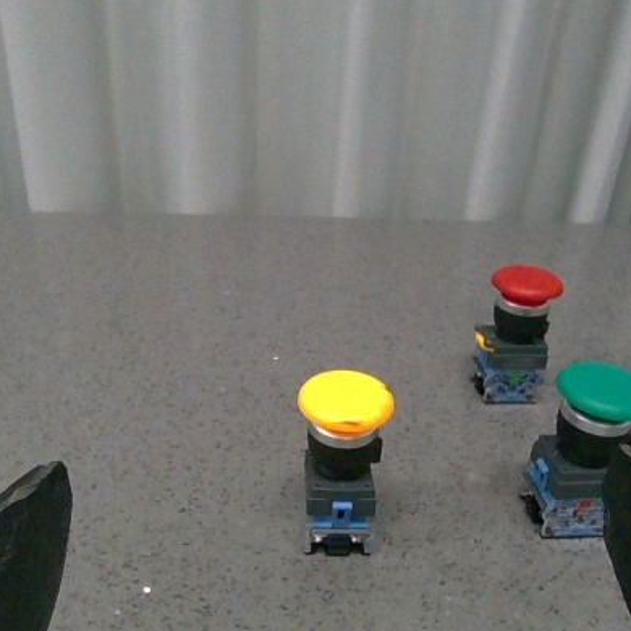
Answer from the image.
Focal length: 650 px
Horizontally, is the red button located at [523, 283] to the left or right of the gripper in the frame?
Answer:
Right.
If the gripper stays where it is, which is closer to its fingertips, the green button located at [607, 392] or the yellow cap located at [348, 403]?
Answer:
The yellow cap.
As seen in the frame, should the red button located at [523, 283] be carried up or down to reach the yellow cap located at [348, 403]?
Answer:
Down.
